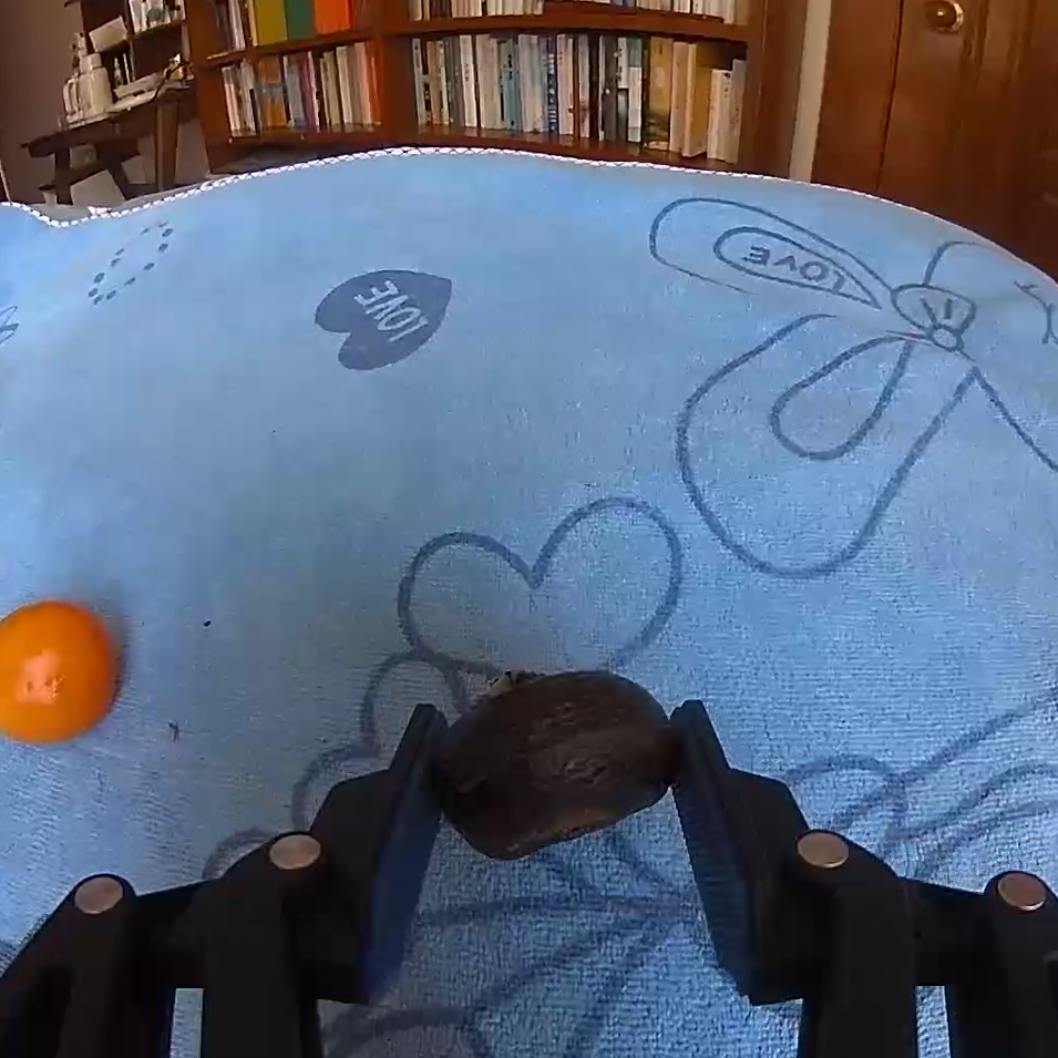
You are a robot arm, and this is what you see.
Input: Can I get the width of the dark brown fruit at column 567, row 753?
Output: ~1.0 inches.
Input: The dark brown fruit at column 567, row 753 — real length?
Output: ~1.5 inches.
